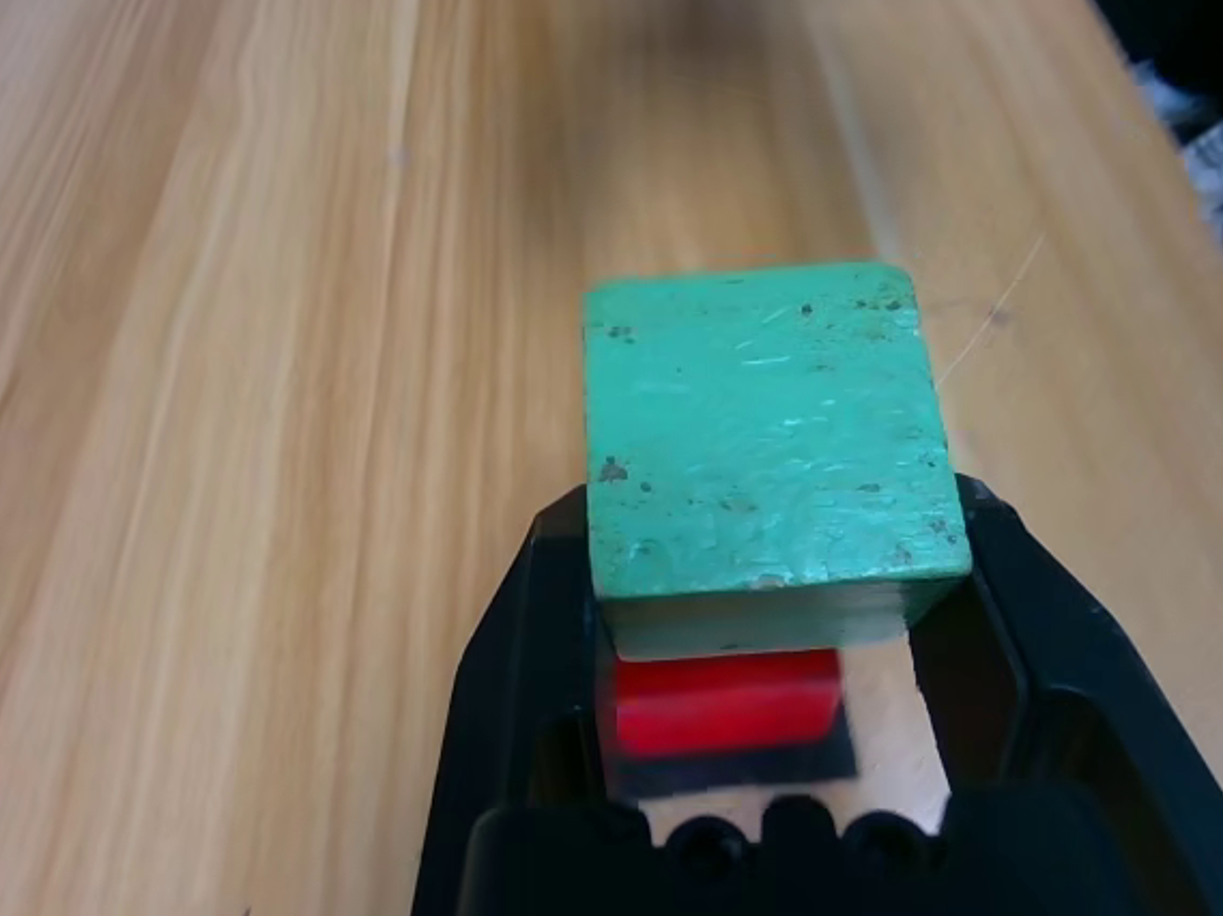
Estimate the true distance between the green block seen at (774, 508) and the red block seen at (740, 702). I need it in mm. A rough figure will do. Answer: About 59 mm
Is the green block seen at (774, 508)'s width bigger than 21 mm? Answer: Yep
When you look at this picture and think about how far things are from the camera, which would you say is nearer, the green block seen at (774, 508) or the red block seen at (740, 702)? Answer: The green block
